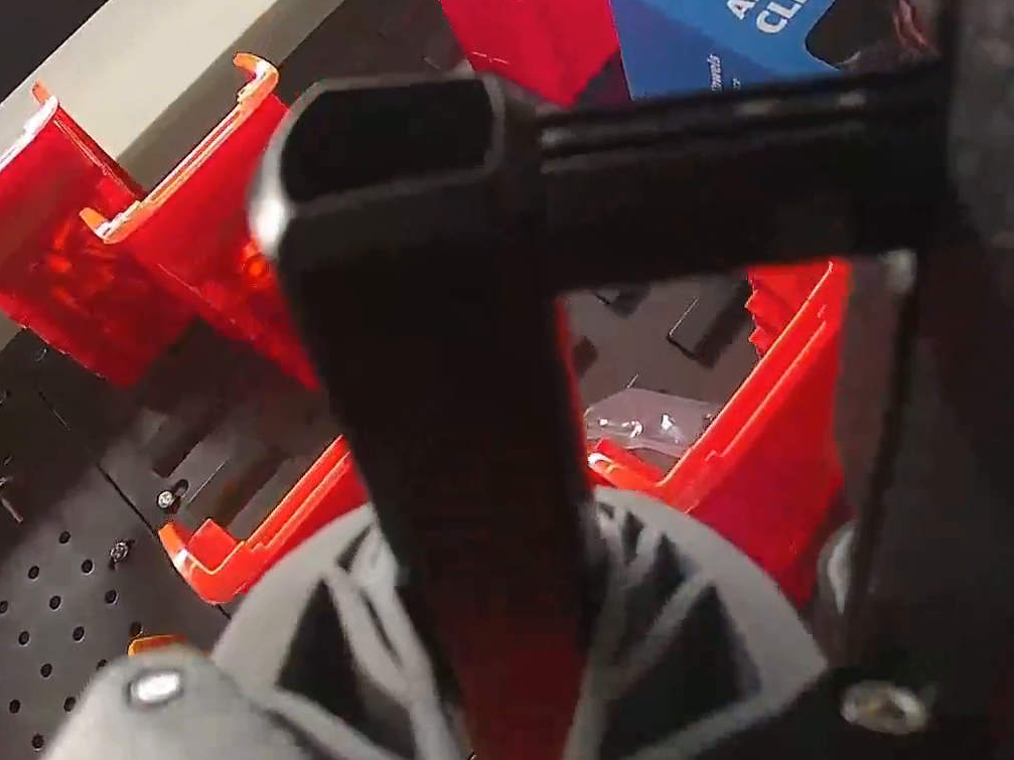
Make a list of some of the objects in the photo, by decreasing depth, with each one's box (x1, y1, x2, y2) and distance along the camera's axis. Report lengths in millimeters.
1. red plastic bin: [85, 53, 315, 386], 408 mm
2. clear plastic bag: [583, 387, 716, 467], 336 mm
3. red plastic bin: [159, 438, 367, 604], 309 mm
4. red plastic bin: [657, 262, 850, 605], 284 mm
5. orange plastic bin: [159, 262, 850, 605], 284 mm

